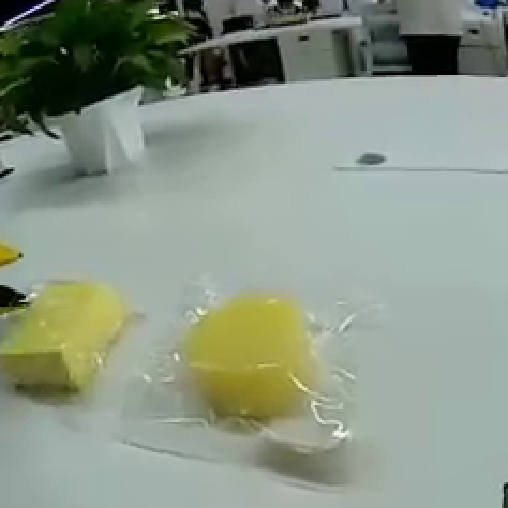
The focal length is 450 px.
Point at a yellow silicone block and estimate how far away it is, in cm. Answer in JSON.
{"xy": [247, 354], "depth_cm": 26.1}
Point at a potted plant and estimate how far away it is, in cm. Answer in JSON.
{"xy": [110, 35], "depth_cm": 62.0}
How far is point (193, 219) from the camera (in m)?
0.513
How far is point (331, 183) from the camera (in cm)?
51.9
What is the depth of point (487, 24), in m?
2.223
